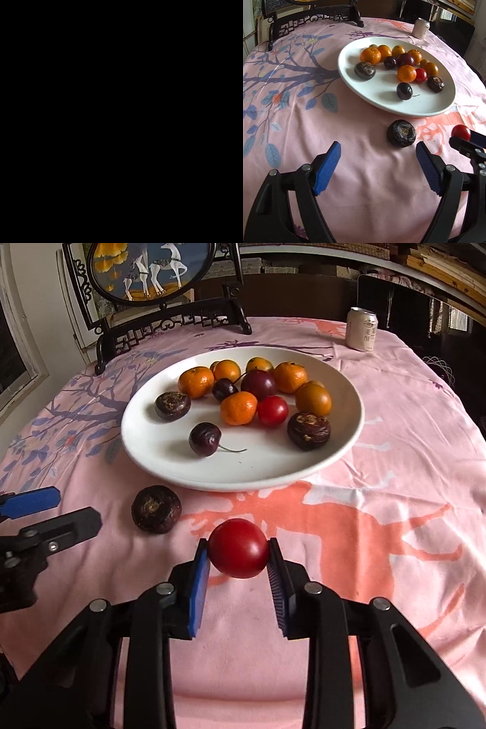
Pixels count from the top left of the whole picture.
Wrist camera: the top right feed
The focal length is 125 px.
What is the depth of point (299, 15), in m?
0.300
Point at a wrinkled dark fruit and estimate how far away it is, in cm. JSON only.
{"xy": [401, 133], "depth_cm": 16.4}
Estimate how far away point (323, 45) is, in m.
0.296
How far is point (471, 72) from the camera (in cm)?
36.7
